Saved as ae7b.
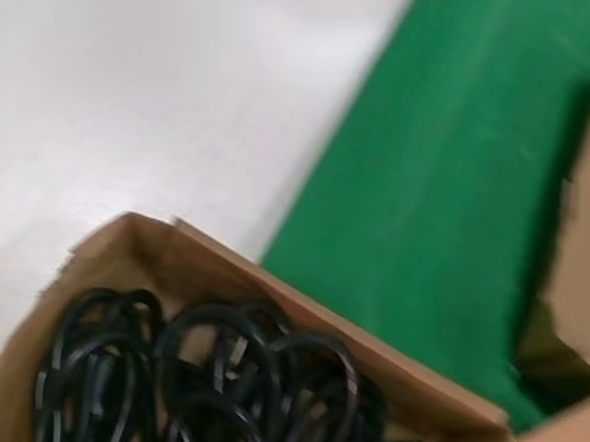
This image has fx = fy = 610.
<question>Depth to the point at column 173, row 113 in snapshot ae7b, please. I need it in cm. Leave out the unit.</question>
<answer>34.6</answer>
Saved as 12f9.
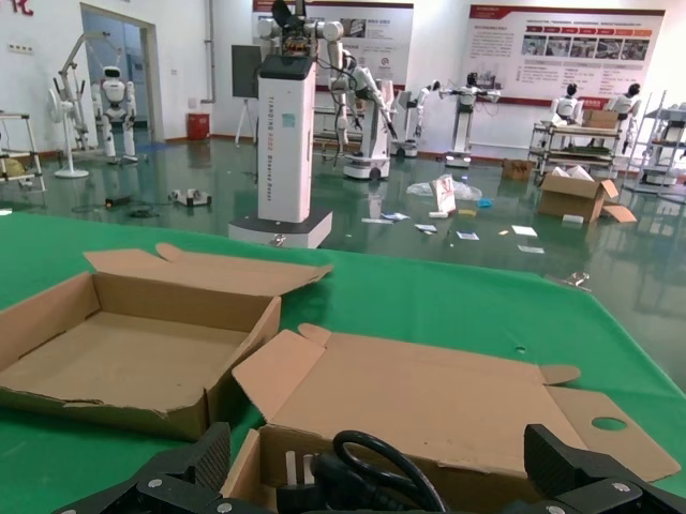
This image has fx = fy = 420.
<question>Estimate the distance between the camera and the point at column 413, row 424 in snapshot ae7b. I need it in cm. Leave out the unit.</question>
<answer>31.0</answer>
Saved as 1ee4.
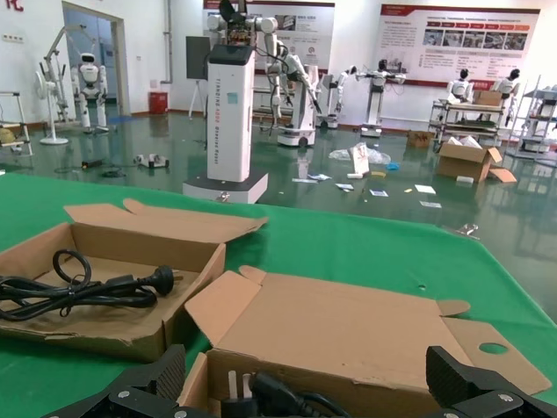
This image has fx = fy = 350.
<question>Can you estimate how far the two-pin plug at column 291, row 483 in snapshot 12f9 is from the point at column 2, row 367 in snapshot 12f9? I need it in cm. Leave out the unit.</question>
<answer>33.0</answer>
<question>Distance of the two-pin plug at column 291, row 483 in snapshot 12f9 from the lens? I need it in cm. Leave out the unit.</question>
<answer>27.4</answer>
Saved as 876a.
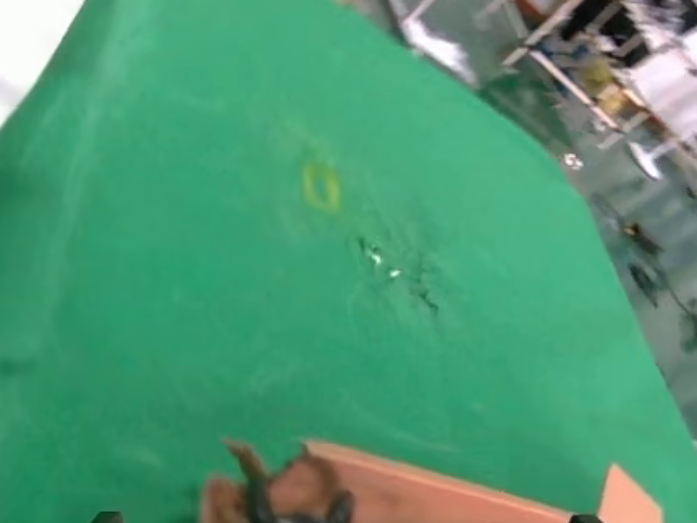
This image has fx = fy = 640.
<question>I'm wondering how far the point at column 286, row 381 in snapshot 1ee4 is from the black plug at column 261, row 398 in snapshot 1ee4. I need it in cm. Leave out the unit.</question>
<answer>2.8</answer>
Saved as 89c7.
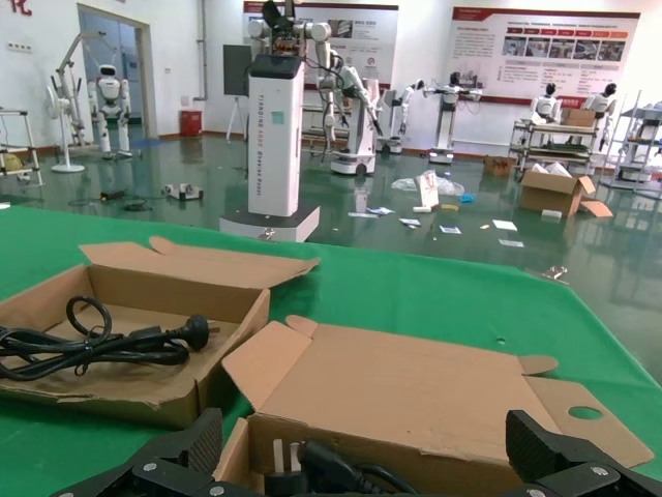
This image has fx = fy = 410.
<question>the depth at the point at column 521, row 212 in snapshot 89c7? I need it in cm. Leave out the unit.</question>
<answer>433.0</answer>
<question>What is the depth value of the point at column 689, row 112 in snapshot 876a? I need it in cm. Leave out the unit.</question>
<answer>533.7</answer>
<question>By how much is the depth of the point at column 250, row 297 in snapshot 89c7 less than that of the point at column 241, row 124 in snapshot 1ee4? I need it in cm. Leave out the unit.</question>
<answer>205.4</answer>
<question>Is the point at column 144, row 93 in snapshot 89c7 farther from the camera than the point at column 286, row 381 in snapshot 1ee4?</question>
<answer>yes</answer>
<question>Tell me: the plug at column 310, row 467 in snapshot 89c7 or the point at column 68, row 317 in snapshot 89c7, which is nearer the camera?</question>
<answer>plug at column 310, row 467 in snapshot 89c7</answer>
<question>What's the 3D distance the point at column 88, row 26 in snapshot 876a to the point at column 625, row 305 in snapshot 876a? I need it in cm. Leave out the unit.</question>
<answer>60.7</answer>
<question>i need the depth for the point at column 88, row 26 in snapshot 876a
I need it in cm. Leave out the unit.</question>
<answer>34.1</answer>
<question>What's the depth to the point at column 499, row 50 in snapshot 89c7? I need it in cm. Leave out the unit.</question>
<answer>628.3</answer>
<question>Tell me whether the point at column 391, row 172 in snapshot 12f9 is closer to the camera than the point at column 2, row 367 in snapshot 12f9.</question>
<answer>no</answer>
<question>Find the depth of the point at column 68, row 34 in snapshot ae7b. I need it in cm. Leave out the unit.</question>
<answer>34.2</answer>
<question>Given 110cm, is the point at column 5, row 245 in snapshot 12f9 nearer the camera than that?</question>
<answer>yes</answer>
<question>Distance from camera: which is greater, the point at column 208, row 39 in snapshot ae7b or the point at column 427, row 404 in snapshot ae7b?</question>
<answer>point at column 208, row 39 in snapshot ae7b</answer>
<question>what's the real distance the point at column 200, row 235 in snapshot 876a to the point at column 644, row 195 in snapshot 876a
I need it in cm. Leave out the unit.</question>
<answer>488.5</answer>
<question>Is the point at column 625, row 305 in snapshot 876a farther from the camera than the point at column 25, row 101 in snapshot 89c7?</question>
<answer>no</answer>
